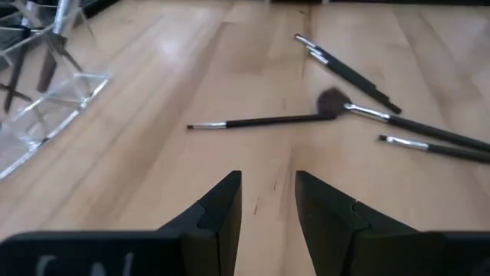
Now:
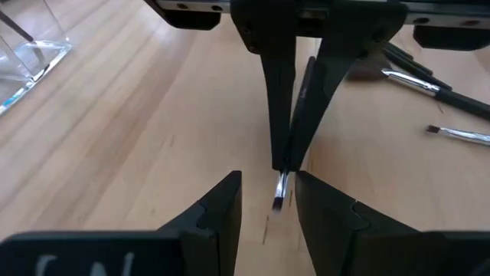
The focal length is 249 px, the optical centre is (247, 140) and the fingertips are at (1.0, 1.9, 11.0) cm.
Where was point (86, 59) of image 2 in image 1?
[123, 87]
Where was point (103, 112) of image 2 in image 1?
[136, 129]
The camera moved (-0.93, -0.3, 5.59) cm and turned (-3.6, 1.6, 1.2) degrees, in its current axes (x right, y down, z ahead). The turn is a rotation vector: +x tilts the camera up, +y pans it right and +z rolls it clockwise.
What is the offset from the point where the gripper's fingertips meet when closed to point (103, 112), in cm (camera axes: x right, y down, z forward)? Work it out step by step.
In image 1: (136, 129)
Lens distortion: small
With the camera's turn undone = (136, 129) rotated by (3.6, -1.6, -1.2) degrees = (127, 115)
Parallax in x = 127 - 103 = 24 px
Pixels from centre = 127 - 247 = -120 px
Depth = (focal length * move right - pixels from centre * move ahead) / parallax = (249 * (-0.93) - (-120) * 5.59) / 24 = (-231.57 - (-670.8)) / 24 = 439.23 / 24 = 18.3 cm
Right of the camera = (x - centre x) * depth / focal length = (103 - 247) * 18.3 / 249 = -10.6 cm
Down from the camera = (y - centre y) * depth / focal length = (112 - 140) * 18.3 / 249 = -2.1 cm
From the fingertips = (right, down, depth) - fingertips = (-10.6, -2.1, 18.3) - (1.0, 1.9, 11.0) = (-11.6, -4.0, 7.3) cm
If I closed now, would that point be between the fingertips? no
